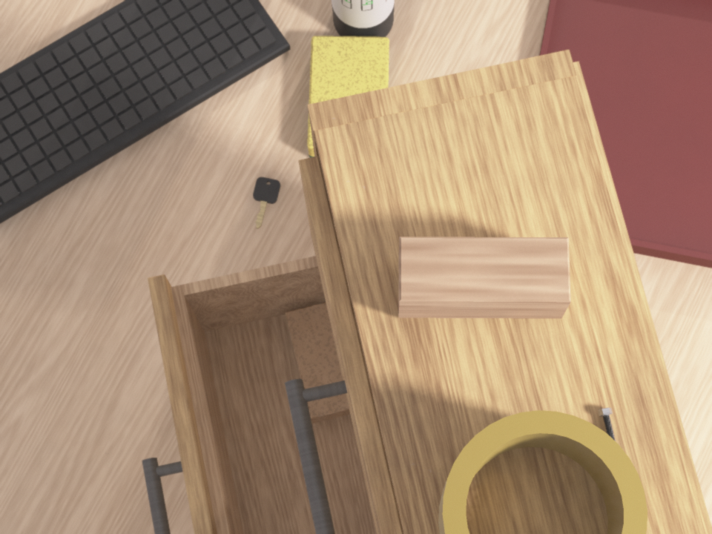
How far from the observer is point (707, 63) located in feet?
4.32

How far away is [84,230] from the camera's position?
4.212 ft

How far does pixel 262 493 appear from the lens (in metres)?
1.03

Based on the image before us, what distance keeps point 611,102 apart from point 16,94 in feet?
1.87

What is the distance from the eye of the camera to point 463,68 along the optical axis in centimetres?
132.1

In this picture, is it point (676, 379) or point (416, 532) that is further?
point (676, 379)

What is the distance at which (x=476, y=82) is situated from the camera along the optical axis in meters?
0.77

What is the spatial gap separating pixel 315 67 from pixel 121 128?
0.636 feet

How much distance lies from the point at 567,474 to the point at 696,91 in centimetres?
69.6

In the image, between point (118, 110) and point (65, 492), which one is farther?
point (118, 110)

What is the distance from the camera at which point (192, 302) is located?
97.7 centimetres

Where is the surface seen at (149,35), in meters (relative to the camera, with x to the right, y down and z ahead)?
(-0.200, -0.225, 1.318)

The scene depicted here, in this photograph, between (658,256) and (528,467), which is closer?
(528,467)

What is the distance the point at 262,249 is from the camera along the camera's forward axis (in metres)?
1.28

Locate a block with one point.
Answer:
[483,277]

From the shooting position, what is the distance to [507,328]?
729 millimetres

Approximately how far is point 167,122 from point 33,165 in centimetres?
13.4

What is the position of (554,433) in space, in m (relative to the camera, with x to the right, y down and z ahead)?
(0.097, 0.081, 0.665)
